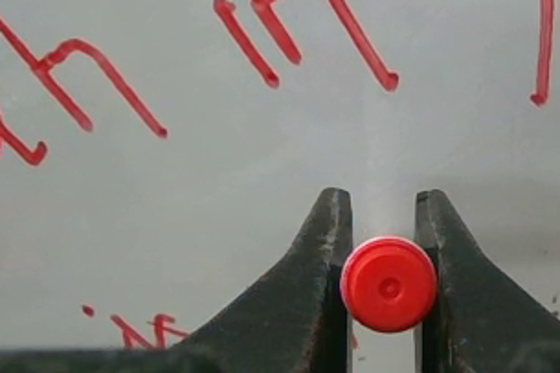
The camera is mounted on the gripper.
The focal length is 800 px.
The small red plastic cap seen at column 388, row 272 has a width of 11 millimetres.
